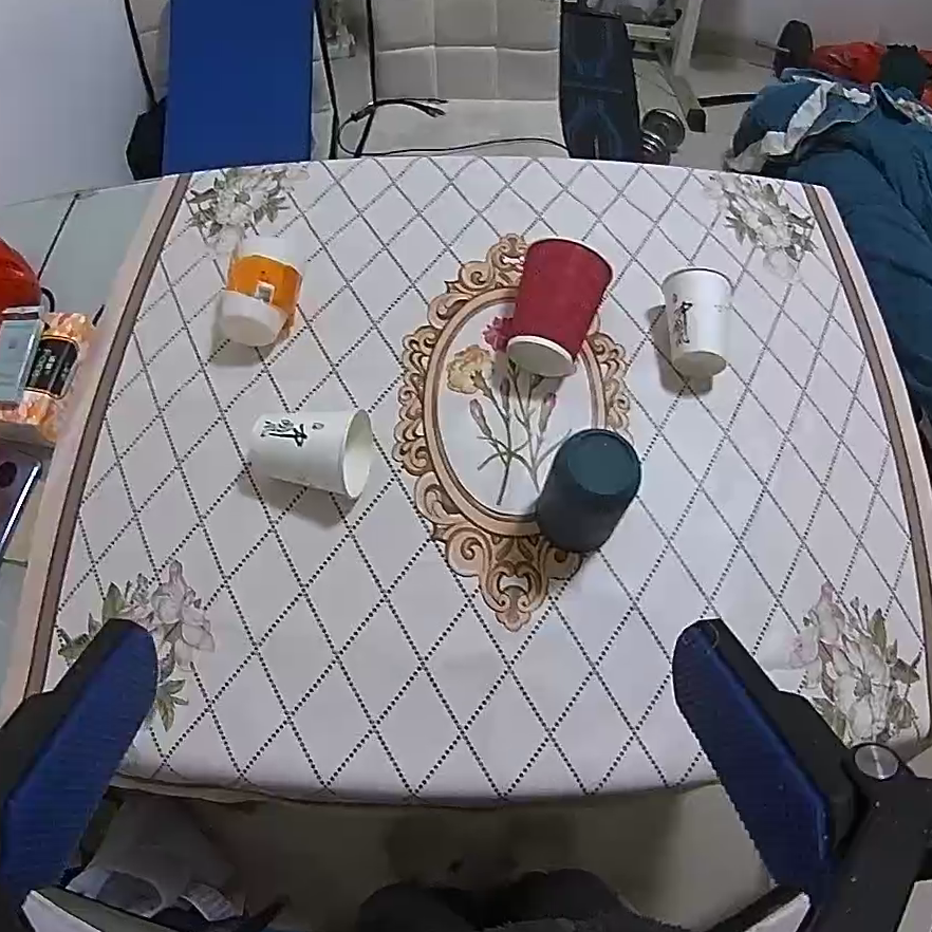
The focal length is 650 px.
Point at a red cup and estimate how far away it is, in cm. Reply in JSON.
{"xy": [558, 305], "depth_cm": 54.3}
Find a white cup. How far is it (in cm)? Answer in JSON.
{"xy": [695, 321], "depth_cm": 54.3}
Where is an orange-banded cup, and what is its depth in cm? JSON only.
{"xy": [260, 297], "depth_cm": 57.4}
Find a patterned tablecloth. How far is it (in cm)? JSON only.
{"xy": [302, 670], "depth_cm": 48.0}
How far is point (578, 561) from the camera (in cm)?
50.8
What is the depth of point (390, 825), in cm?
98.1
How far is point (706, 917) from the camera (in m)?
0.869
